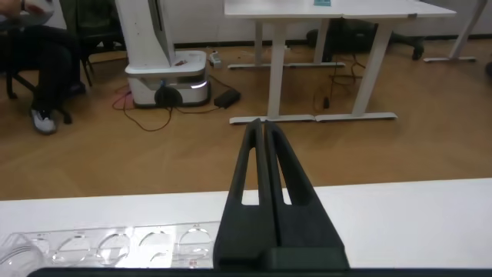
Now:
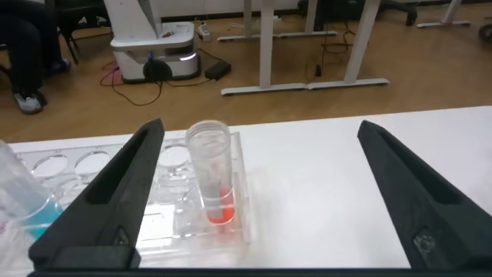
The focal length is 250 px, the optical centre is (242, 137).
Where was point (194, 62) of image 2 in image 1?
[205, 90]
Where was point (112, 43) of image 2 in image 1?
[127, 70]
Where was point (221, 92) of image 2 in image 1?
[230, 121]
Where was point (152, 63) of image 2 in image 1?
[164, 90]
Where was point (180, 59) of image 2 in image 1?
[191, 87]
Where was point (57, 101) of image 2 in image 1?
[71, 123]
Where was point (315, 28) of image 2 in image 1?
[324, 59]
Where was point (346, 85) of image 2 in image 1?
[354, 118]
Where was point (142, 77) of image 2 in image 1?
[153, 102]
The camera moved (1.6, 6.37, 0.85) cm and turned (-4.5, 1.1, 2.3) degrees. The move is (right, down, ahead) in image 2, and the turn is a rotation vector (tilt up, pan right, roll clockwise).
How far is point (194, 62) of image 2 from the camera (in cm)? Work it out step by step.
In image 1: (205, 90)
Lens distortion: small
With the camera's turn undone = (205, 90) rotated by (4.5, -1.1, -2.3) degrees = (197, 71)
Shift in y = 71 - 62 = 9 px, too small to triangulate
Estimated depth ≈ 183.4 cm
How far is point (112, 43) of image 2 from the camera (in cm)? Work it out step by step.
In image 1: (127, 70)
Lens distortion: small
With the camera's turn undone = (127, 70) rotated by (4.5, -1.1, -2.3) degrees = (115, 53)
Shift in y = 53 - 43 = 10 px
Pixels from centre = 53 - 137 = -84 px
Depth = (focal length * move down - pixels from centre * move ahead) / shift = (250 * 6.37 - (-84) * 0.85) / 10 = (1592.5 - (-71.4)) / 10 = 1663.9 / 10 = 166.4 cm
